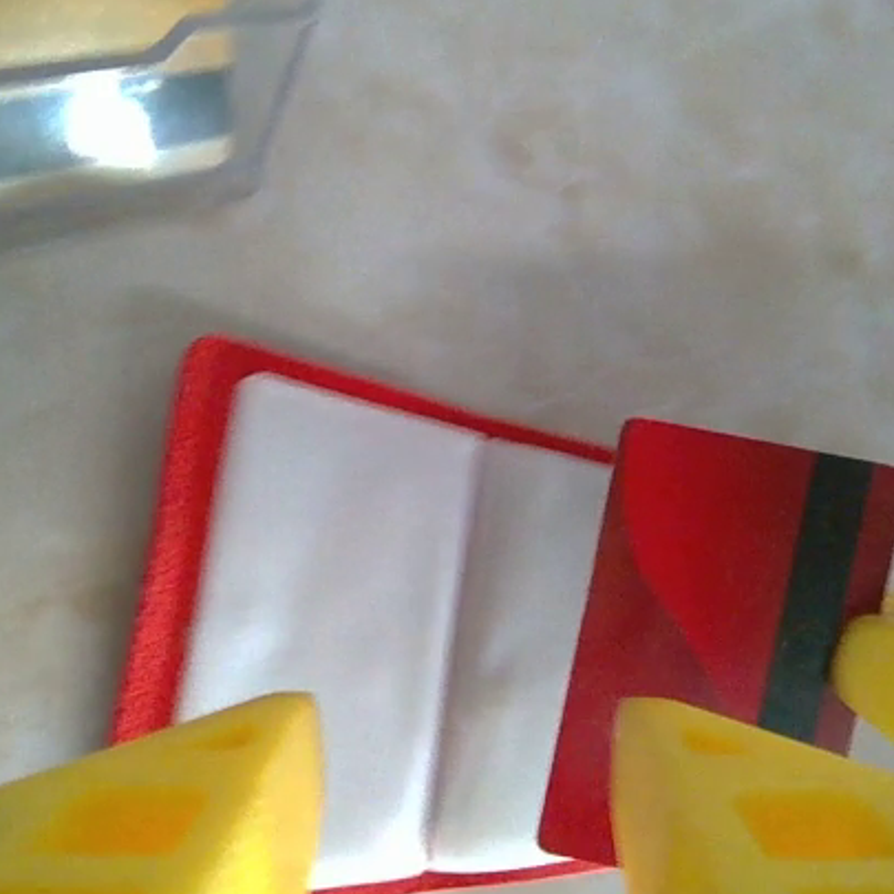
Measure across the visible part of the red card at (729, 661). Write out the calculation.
True size ≈ 4.7 cm
Edge pixels: (581, 631), (829, 682)
Size in the image = √((829 - 581)² + (682 - 631)²) = 253 px
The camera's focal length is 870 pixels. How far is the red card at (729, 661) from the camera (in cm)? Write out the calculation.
Depth = focal length × true size / size in the image = 870 × 4.7 / 253 = 16.2 cm
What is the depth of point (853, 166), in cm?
31.3
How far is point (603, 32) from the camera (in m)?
0.241
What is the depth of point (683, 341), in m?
0.253
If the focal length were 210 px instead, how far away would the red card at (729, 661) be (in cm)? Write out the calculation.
Depth = focal length × true size / size in the image = 210 × 4.7 / 253 = 3.9 cm
